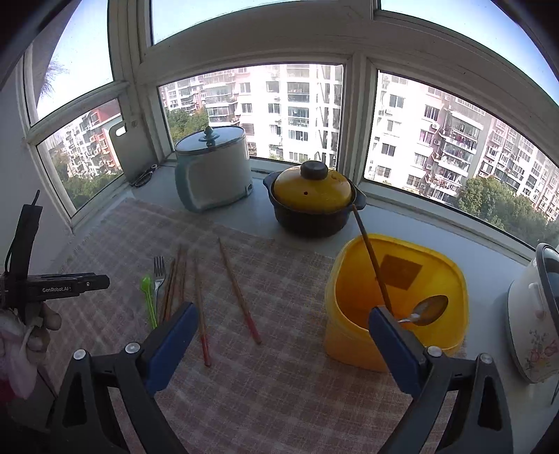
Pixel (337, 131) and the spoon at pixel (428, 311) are 16.9 in apart.
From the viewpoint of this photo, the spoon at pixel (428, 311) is 7.6 in away.
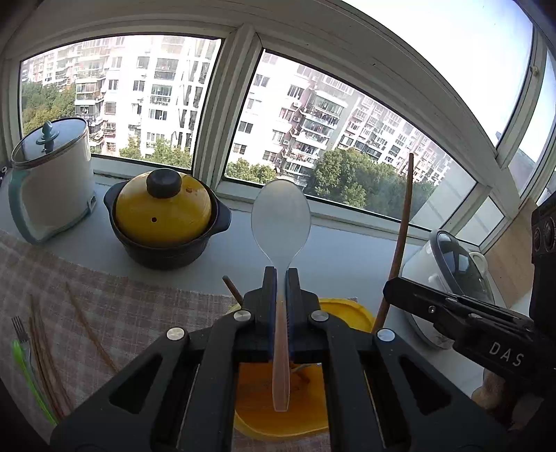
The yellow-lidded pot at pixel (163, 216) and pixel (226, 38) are 11.2 in apart.
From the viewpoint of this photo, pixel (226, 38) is 9.4 in away.
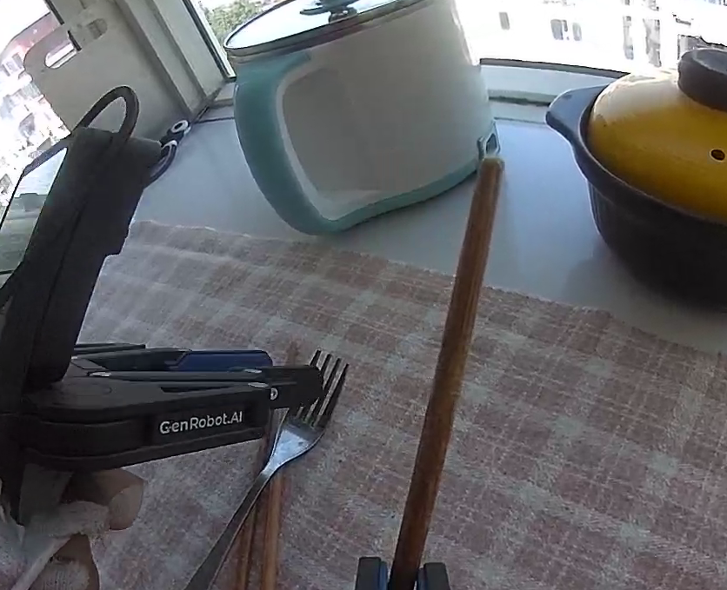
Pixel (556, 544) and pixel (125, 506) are 6.9 in apart.
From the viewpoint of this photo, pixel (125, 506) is 6.9 in away.
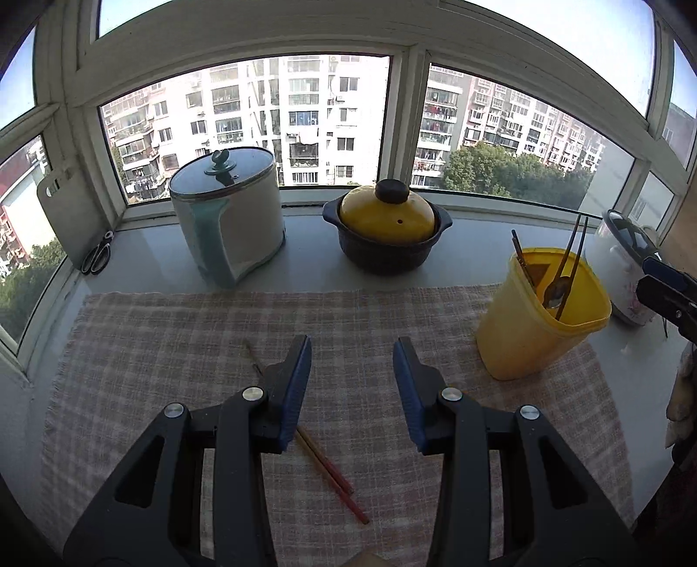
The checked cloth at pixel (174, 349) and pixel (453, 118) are 24.4 in apart.
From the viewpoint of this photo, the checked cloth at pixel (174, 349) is 11.6 in away.
